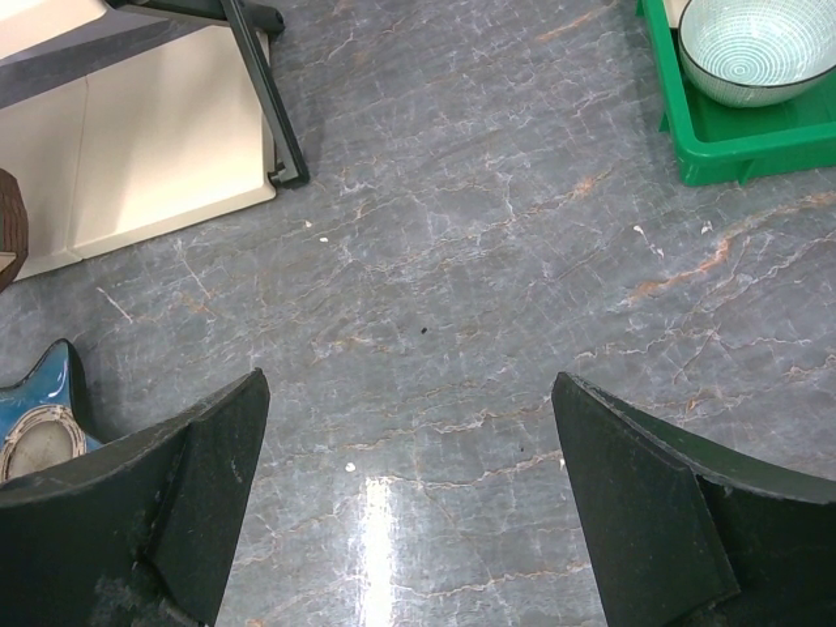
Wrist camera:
Work out how far left or right the tray at <724, 144> is from the claw.
8.1 inches to the right
How far am I from the bowl at <753, 52>, measured at the fingertips?
16.6 inches
how much further does the gripper need to advance to be level with the tray at <724, 144>
8.6 inches
